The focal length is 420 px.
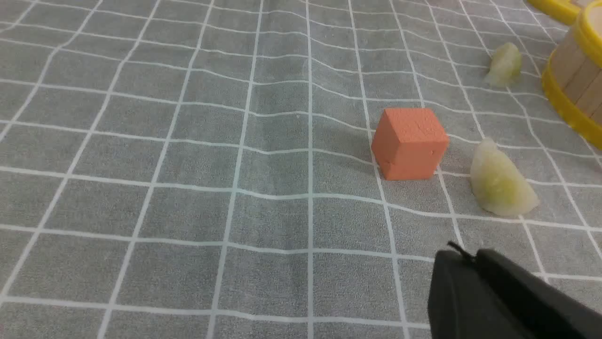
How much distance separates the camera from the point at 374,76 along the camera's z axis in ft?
1.250

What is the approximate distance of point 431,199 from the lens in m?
0.282

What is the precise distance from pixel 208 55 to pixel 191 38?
30 millimetres

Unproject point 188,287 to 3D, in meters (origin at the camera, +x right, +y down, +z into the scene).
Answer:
(-0.057, 0.055, 0.209)

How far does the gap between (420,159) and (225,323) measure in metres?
0.155

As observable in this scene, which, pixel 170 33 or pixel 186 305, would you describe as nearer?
pixel 186 305

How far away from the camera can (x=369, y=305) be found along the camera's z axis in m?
0.219

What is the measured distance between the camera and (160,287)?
206 millimetres

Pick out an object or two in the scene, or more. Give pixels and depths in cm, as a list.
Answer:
- orange cube [408, 149]: 26.8 cm
- steamer wall [571, 75]: 38.2 cm

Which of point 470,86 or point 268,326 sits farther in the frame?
point 470,86

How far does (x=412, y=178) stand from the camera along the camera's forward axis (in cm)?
28.5

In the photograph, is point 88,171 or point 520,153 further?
point 520,153

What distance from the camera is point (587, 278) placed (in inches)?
10.32

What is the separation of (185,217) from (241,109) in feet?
0.350

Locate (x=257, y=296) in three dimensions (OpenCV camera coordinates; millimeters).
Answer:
(-24, 61, 212)

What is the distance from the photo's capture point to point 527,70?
0.443 meters

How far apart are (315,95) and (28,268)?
8.81 inches

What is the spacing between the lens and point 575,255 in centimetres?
27.4
